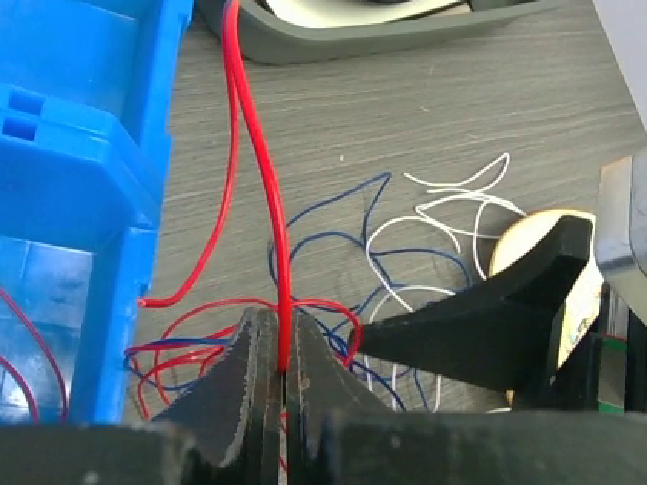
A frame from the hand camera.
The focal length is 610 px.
Q: Checking: how far is the spot at pixel [354, 204] from my camera right now?
A: 41.3 cm.
Q: Is the distance from the camera to the spot at pixel [463, 243] greater than the distance to the spot at pixel [613, 448]?
A: Yes.
Q: Find the real distance, not the image one, between the spot at pixel [501, 163] and the spot at pixel [119, 412].
A: 36.5 cm.
Q: I'm trying to tell which is farther from the camera, the spot at pixel [119, 412] or the spot at pixel [501, 163].
A: The spot at pixel [501, 163].
